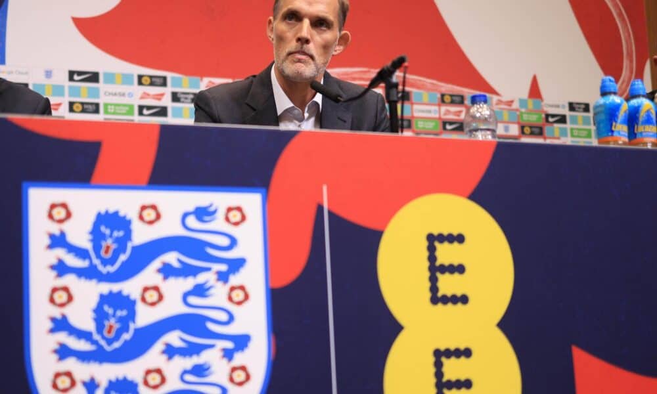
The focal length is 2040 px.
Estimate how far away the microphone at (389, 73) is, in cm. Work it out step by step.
Edge pixels: (368, 88), (405, 55)
Actual size parallel to the image plane ≈ 8.8 cm
Size in pixels = √((405 − 368)² + (88 − 55)²) = 50 px
Depth = focal length × actual size ÷ size in pixels = 2040 × 8.8 ÷ 50 = 359.0 cm
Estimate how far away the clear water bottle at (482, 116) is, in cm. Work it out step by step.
Edge pixels: (480, 93), (480, 139)
Actual size parallel to the image plane ≈ 10.1 cm
Size in pixels = 139 − 93 = 46 px
Depth = focal length × actual size ÷ size in pixels = 2040 × 10.1 ÷ 46 = 447.9 cm
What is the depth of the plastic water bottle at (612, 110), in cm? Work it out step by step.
Edge pixels: (609, 75), (610, 145)
Actual size parallel to the image plane ≈ 13.2 cm
Size in pixels = √((610 − 609)² + (145 − 75)²) = 70 px
Depth = focal length × actual size ÷ size in pixels = 2040 × 13.2 ÷ 70 = 384.7 cm
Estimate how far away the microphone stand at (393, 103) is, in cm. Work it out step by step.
Edge pixels: (394, 74), (394, 133)
Actual size parallel to the image plane ≈ 10.4 cm
Size in pixels = 133 − 74 = 59 px
Depth = focal length × actual size ÷ size in pixels = 2040 × 10.4 ÷ 59 = 359.6 cm
